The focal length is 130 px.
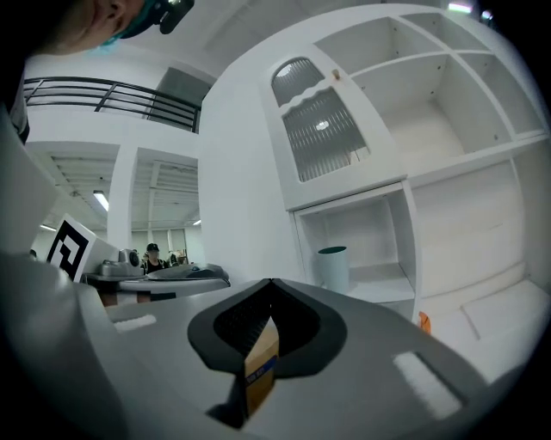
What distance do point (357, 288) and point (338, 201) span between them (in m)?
0.24

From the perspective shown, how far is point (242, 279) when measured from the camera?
893mm

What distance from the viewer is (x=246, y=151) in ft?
2.75

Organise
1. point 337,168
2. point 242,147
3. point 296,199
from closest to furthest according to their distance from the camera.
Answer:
point 337,168 → point 296,199 → point 242,147

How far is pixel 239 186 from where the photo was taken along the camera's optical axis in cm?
88.8

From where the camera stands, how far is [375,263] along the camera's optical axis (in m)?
0.40

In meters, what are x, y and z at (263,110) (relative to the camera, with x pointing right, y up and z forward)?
(-0.043, 0.395, 0.390)

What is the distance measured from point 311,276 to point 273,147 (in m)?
0.39

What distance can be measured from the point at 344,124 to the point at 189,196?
3.55 m

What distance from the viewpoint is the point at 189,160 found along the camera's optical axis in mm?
1452

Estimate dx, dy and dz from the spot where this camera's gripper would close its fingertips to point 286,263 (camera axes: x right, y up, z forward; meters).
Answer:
(0.061, -0.176, 0.541)

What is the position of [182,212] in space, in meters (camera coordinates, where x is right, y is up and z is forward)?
(-3.225, 0.217, 3.921)

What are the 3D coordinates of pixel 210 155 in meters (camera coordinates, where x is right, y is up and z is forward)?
(-0.700, 0.688, 1.231)

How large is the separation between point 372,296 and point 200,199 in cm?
165.4

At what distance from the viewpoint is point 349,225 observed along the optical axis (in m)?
0.46

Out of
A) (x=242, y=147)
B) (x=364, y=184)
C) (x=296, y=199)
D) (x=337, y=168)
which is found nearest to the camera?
(x=364, y=184)

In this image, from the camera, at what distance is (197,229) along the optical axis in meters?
5.19

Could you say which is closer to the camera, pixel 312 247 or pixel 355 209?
pixel 312 247

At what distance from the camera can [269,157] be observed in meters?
0.70

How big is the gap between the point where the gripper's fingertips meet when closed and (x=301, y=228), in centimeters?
25.0

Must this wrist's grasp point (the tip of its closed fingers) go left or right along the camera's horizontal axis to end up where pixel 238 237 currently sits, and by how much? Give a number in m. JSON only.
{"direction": "left", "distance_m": 0.263}

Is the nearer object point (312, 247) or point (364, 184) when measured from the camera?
point (364, 184)

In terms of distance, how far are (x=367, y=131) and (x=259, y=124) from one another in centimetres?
76.7

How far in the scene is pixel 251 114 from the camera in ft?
2.65

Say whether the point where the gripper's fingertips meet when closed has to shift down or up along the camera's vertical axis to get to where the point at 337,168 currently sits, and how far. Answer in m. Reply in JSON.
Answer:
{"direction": "up", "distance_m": 0.167}

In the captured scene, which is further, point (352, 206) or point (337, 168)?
point (352, 206)

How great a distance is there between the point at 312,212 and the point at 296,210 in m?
0.04
